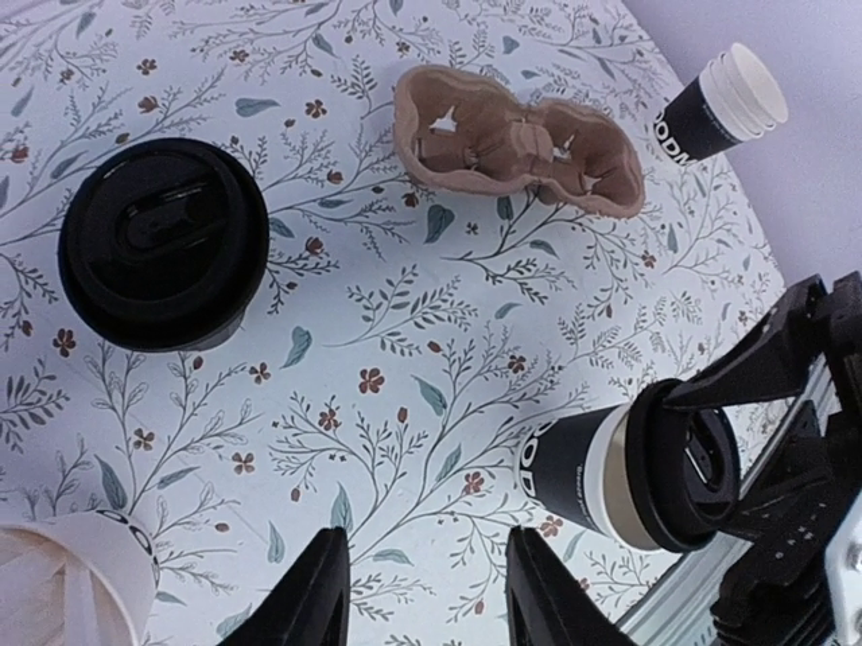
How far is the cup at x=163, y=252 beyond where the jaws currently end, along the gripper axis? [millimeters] 79 millimeters
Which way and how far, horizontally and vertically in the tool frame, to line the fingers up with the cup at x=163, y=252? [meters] left 0.095 meters, up 0.045 meters
